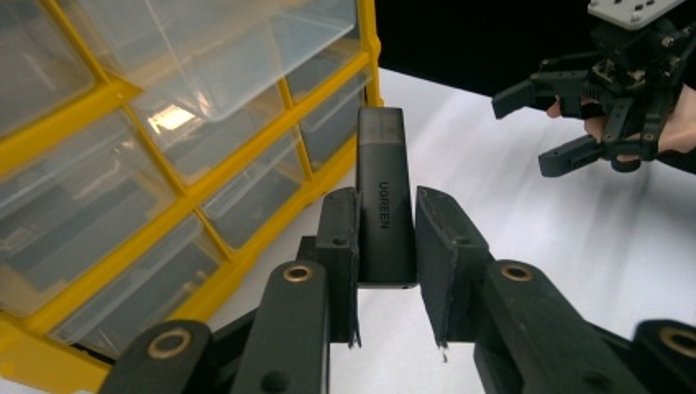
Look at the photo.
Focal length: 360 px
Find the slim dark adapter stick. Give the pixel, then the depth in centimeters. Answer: [384, 197], 9.5 centimetres
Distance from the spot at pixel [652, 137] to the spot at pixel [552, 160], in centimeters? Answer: 6.0
